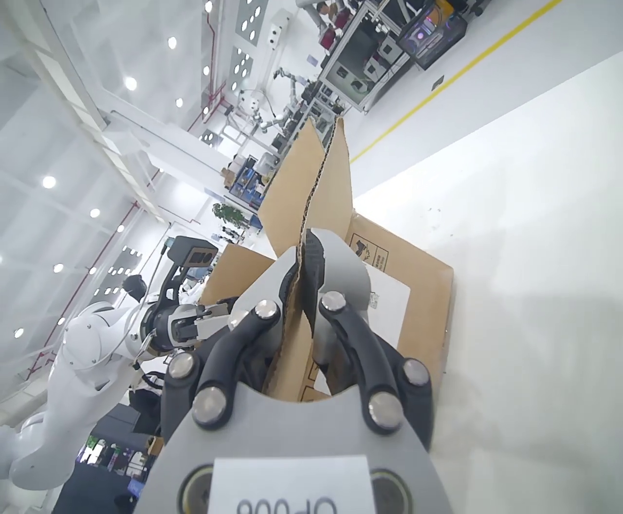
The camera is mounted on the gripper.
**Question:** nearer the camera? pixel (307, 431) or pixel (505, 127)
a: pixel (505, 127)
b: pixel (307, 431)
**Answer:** b

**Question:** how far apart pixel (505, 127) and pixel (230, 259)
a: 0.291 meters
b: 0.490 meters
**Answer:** b

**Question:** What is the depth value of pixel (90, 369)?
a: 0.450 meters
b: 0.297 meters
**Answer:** b

